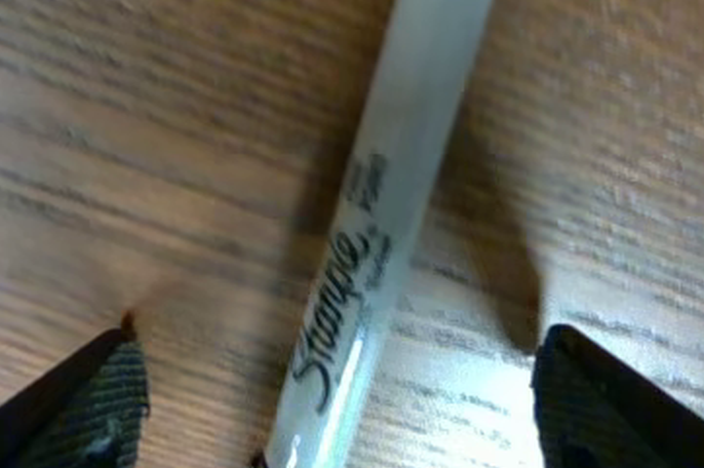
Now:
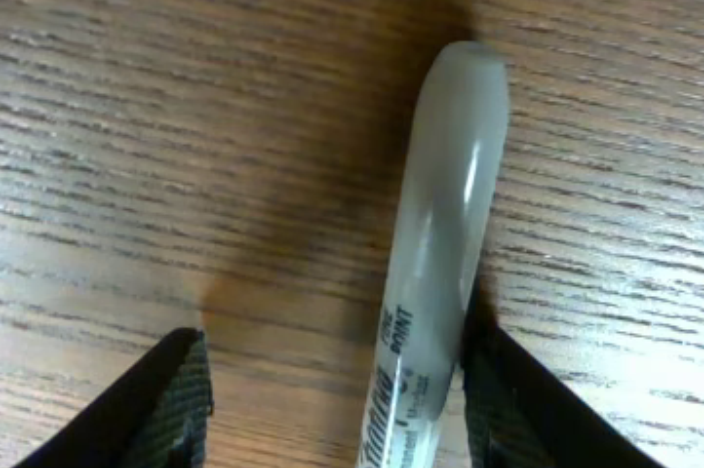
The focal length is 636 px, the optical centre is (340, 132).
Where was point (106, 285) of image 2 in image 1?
[10, 118]
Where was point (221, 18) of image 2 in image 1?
out of view
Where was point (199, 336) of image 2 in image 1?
on the gripper
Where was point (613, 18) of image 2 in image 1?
out of view
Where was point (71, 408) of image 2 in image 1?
out of view
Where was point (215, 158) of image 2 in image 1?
out of view
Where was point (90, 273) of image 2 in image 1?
out of view
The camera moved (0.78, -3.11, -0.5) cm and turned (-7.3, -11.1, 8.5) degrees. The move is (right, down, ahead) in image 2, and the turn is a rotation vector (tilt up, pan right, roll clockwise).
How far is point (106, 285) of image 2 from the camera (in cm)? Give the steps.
Same point in image 1: (10, 118)
Lens distortion: small
Corrected for the turn = (10, 118) rotated by (7.3, 11.1, -8.5) degrees = (148, 78)
Parallax in y = 78 - 285 = -207 px
Pixels from centre = 78 - 132 = -54 px
Depth = (focal length * move down - pixels from centre * move ahead) / parallax = (636 * (-3.11) - (-54) * (-0.5)) / (-207) = (-1977.96 - 27) / (-207) = -2004.96 / (-207) = 9.7 cm
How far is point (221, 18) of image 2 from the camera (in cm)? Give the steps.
Same point in image 1: out of view, so can't triangulate
Depth by eye ≈ 7.7 cm
